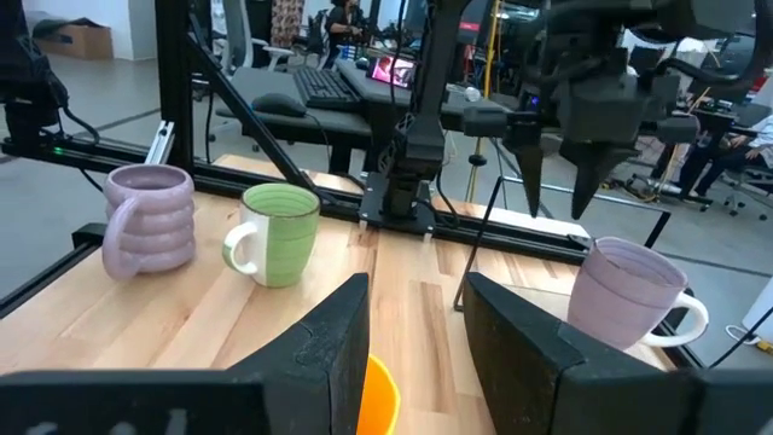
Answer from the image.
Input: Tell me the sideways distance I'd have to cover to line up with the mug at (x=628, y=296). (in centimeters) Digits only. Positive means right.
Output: 23.1
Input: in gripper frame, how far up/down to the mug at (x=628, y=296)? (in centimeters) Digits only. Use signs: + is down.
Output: 15.0
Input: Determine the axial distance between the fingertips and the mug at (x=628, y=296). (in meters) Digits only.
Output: 0.236
